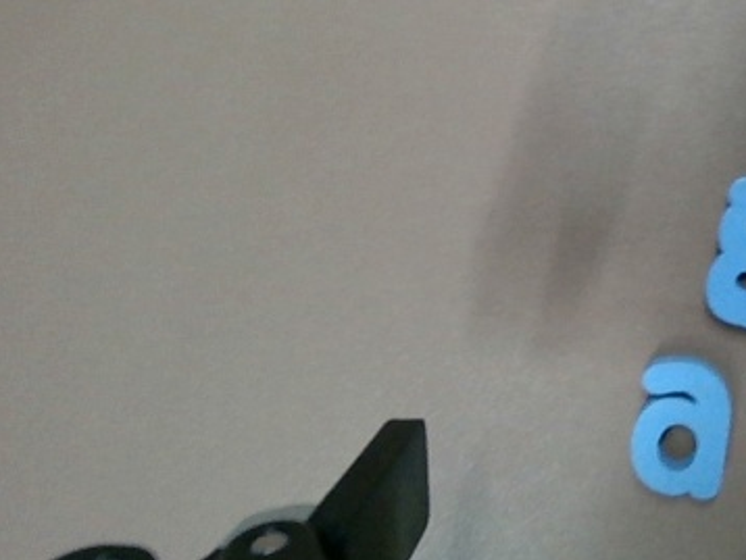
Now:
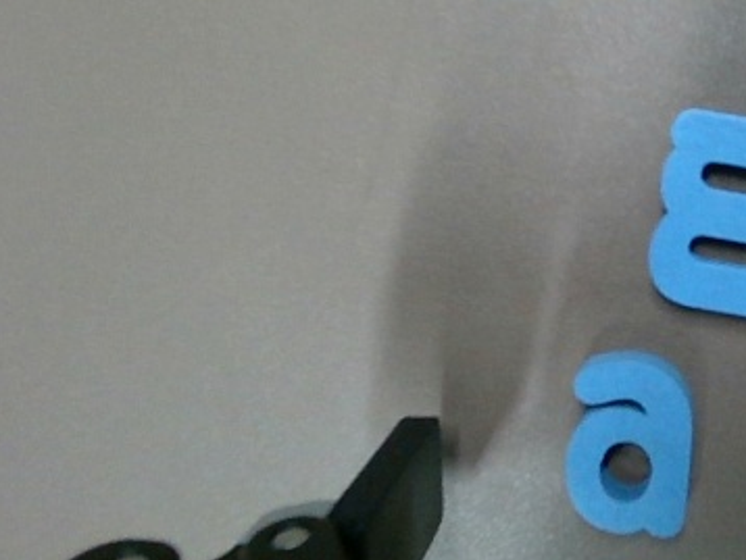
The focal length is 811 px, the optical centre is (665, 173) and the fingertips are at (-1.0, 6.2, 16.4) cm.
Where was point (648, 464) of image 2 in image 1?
[695, 443]
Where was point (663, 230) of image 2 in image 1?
[718, 266]
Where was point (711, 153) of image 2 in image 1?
out of view
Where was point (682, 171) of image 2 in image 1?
[735, 223]
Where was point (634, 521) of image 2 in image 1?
[681, 486]
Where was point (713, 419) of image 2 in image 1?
out of view
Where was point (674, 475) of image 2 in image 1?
[714, 452]
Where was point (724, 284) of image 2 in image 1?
out of view
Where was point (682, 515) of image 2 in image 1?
[719, 483]
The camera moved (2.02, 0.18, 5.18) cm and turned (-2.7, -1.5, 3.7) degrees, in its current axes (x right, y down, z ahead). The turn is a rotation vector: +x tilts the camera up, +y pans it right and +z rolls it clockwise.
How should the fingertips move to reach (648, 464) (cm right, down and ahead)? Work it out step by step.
In image 1: (695, 443)
Lens distortion: small
Corrected for the turn = (695, 443) rotated by (2.7, 1.5, -3.7) degrees = (732, 398)
Parallax in x = 732 − 648 = 84 px
Pixels from centre = 732 − 665 = 67 px
Depth = (focal length × move right − pixels from centre × move ahead) / parallax = (811 × 2.02 − 67 × 5.18) / 84 = (1638.22 − 347.06) / 84 = 1291.16 / 84 = 15.4 cm
Right of the camera = (x − centre x) × depth / focal length = (648 − 665) × 15.4 / 811 = -0.3 cm
Down from the camera = (y − centre y) × depth / focal length = (464 − 173) × 15.4 / 811 = 5.5 cm
From the fingertips = (right, down, depth) − fingertips = (-0.3, 5.5, 15.4) − (-1.0, 6.2, 16.4) = (0.7, -0.7, -1.0) cm
Between the fingers? yes
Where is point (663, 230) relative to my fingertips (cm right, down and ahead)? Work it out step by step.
In image 1: (718, 266)
Lens distortion: small
Corrected for the turn = (718, 266) rotated by (2.7, 1.5, -3.7) degrees = (744, 223)
Parallax in x = 744 − 663 = 81 px
Pixels from centre = 744 − 665 = 79 px
Depth = (focal length × move right − pixels from centre × move ahead) / parallax = (811 × 2.02 − 79 × 5.18) / 81 = (1638.22 − 409.22) / 81 = 1229 / 81 = 15.2 cm
Right of the camera = (x − centre x) × depth / focal length = (663 − 665) × 15.2 / 811 = 0.0 cm
Down from the camera = (y − centre y) × depth / focal length = (230 − 173) × 15.2 / 811 = 1.1 cm
From the fingertips = (right, down, depth) − fingertips = (0.0, 1.1, 15.2) − (-1.0, 6.2, 16.4) = (1.0, -5.1, -1.2) cm
Between the fingers? no
